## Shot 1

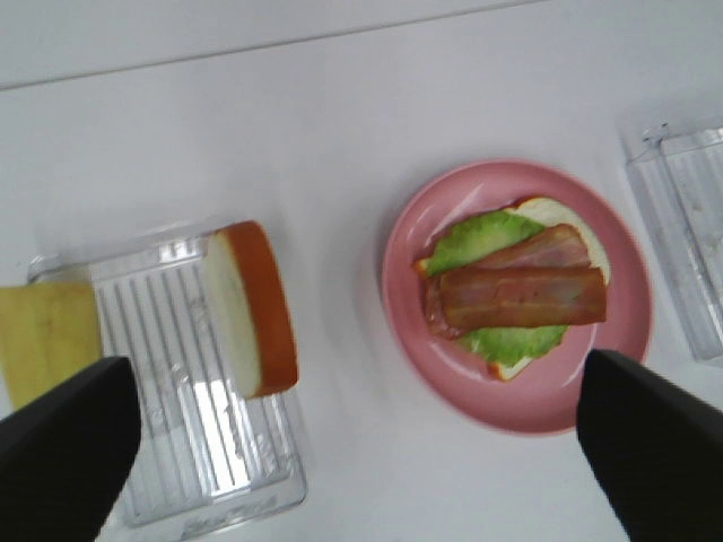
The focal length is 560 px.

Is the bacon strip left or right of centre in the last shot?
right
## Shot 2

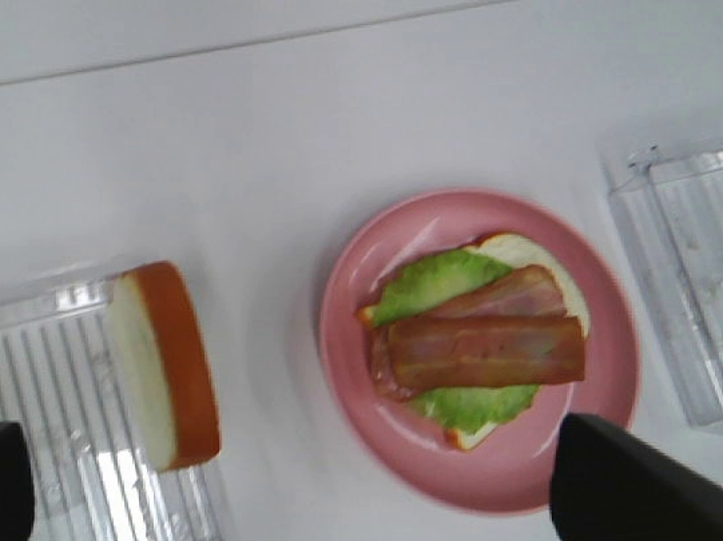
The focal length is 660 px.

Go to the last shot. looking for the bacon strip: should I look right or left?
right
